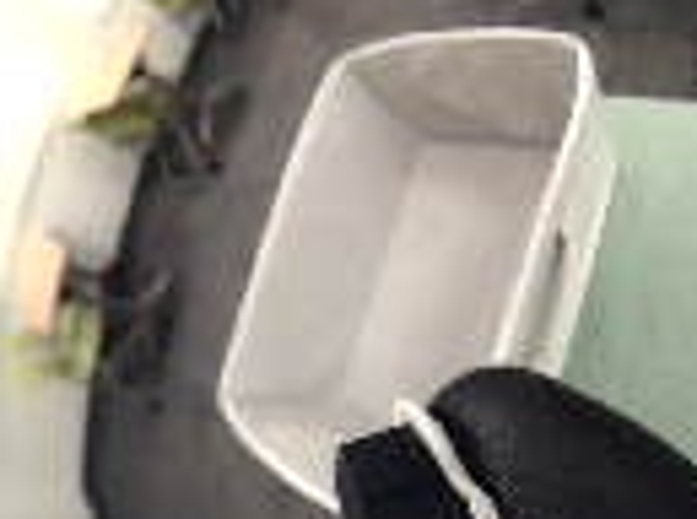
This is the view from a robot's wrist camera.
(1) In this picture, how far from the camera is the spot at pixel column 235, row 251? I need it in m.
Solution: Maybe 1.836 meters.
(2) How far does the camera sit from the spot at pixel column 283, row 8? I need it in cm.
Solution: It's 210.9 centimeters away.
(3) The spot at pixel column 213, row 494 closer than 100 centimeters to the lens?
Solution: no
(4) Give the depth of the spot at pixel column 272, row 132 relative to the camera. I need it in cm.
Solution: It's 186.9 centimeters away.
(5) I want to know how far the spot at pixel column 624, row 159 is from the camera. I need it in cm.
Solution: 33.0 centimeters.
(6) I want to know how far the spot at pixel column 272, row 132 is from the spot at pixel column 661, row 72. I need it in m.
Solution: I'd say 1.540 meters.
